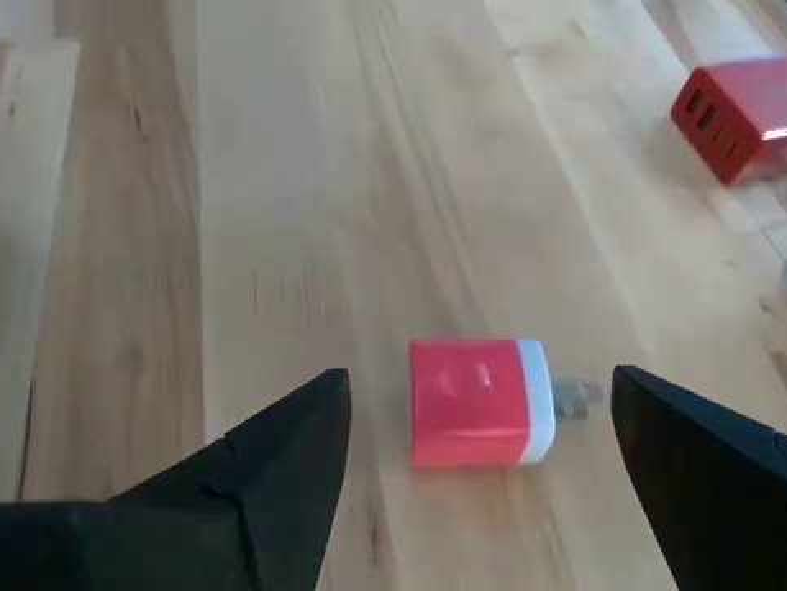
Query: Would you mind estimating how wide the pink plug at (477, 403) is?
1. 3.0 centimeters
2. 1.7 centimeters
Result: 1.
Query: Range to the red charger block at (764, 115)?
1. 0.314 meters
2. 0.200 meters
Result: 2.
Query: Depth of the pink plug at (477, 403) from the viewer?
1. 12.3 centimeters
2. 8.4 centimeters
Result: 1.
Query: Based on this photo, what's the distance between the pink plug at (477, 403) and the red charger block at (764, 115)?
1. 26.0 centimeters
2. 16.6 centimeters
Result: 2.
